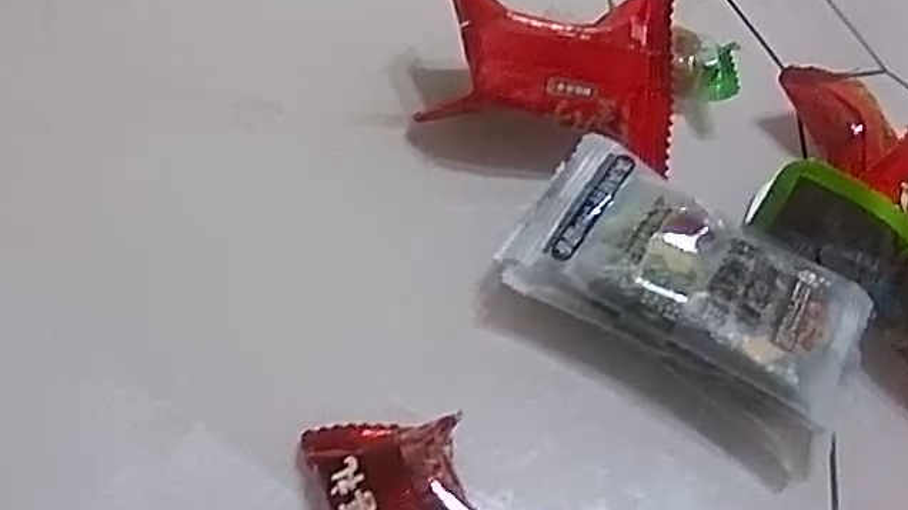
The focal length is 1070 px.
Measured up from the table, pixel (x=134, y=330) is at 0 cm.
